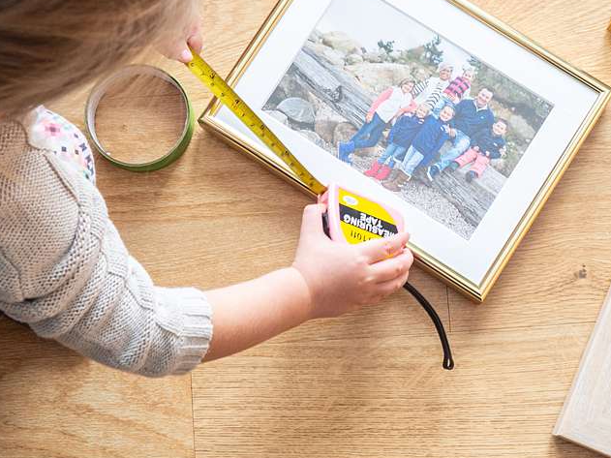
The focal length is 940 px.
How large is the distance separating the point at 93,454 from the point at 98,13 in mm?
592

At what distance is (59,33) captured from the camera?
54 centimetres

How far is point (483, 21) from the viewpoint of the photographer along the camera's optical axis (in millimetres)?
1011

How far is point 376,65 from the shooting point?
1011 mm

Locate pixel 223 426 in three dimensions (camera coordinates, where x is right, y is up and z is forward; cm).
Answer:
(-9, -21, 100)

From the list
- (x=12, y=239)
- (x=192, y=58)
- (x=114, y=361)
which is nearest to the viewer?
(x=12, y=239)

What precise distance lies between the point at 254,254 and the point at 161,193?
12 centimetres

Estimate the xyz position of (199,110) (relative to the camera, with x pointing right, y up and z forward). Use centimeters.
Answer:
(-11, 13, 102)

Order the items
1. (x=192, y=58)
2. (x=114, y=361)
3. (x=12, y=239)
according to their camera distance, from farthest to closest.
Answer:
(x=192, y=58) → (x=114, y=361) → (x=12, y=239)

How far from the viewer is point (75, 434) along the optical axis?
1.00 m

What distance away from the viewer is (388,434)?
99 centimetres

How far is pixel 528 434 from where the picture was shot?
0.98 m

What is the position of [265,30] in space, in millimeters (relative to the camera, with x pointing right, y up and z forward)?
(-42, 210, 1011)

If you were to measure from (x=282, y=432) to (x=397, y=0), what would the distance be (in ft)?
1.57

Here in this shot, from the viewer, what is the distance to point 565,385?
983mm

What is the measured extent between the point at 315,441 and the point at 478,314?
222mm

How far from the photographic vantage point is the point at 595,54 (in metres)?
1.02

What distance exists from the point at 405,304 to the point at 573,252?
189 millimetres

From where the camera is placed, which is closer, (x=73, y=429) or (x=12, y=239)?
(x=12, y=239)

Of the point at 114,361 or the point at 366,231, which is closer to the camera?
the point at 114,361

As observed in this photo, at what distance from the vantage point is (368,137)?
3.29ft

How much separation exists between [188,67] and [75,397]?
37 cm

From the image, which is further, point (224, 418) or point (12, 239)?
point (224, 418)
